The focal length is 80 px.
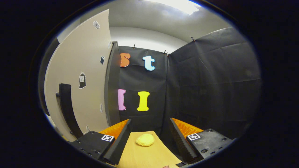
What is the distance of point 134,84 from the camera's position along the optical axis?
0.932 m

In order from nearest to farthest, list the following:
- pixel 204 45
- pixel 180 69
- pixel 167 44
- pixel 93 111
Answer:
1. pixel 93 111
2. pixel 204 45
3. pixel 180 69
4. pixel 167 44

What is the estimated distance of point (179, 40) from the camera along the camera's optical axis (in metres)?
1.438

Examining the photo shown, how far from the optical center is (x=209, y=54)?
43.5 cm

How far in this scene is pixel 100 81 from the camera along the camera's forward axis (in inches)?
11.37

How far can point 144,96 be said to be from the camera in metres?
0.974

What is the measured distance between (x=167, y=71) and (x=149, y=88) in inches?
15.72

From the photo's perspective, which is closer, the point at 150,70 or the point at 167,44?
the point at 150,70

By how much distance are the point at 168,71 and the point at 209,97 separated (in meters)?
0.709

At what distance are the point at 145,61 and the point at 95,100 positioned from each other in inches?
34.78

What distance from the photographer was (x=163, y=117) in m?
1.040

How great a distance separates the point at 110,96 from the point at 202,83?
0.699 meters

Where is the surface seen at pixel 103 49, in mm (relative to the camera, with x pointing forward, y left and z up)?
(264, 215, 191)

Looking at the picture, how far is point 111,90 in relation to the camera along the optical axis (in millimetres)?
410

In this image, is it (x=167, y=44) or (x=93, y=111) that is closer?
(x=93, y=111)

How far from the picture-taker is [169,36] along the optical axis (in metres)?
1.337

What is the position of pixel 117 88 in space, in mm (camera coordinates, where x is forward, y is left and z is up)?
(626, 285, -33)
